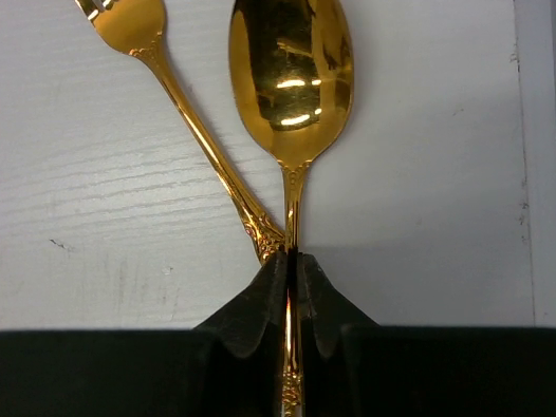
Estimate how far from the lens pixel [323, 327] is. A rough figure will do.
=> 8 centimetres
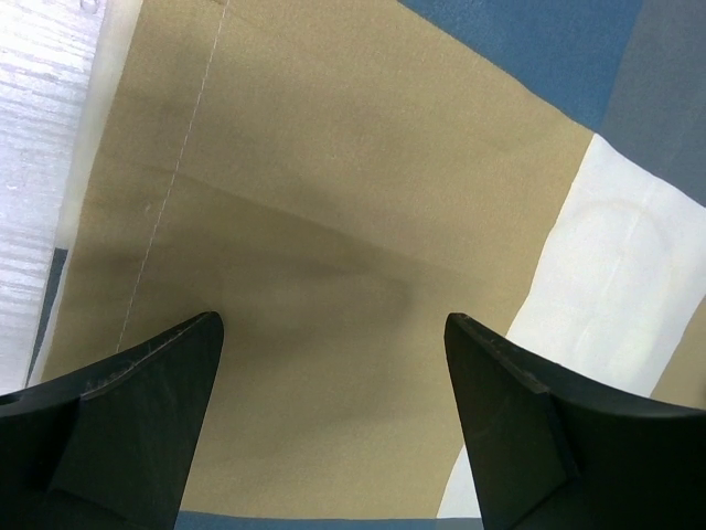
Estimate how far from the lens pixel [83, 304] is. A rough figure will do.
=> 13 centimetres
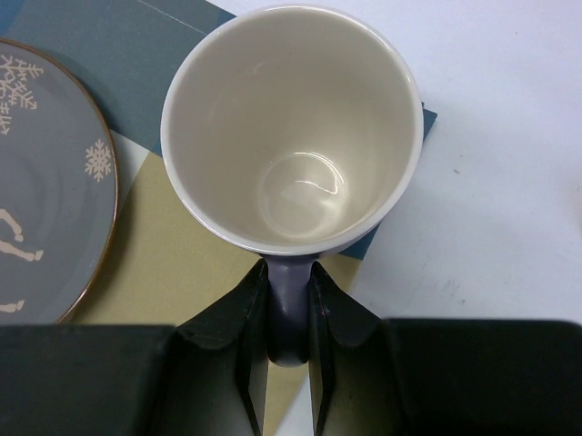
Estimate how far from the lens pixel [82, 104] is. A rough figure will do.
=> 23 centimetres
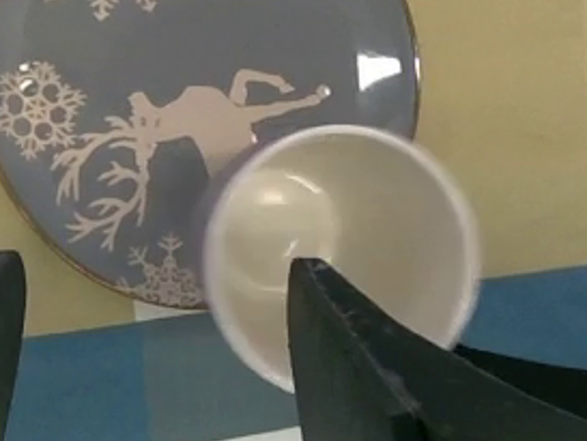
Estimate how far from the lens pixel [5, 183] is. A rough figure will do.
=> 36 centimetres
